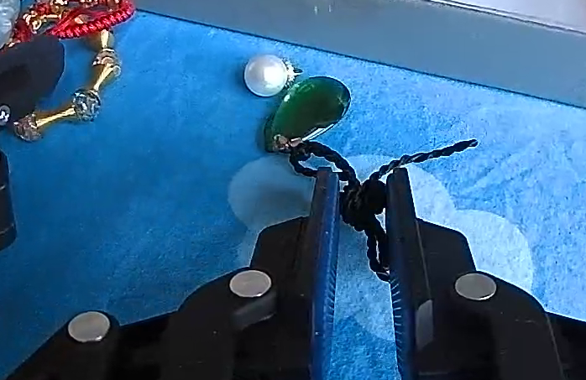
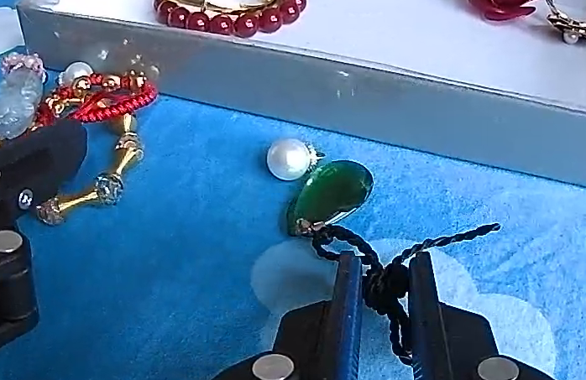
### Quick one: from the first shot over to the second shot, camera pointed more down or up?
up

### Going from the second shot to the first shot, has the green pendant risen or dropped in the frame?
risen

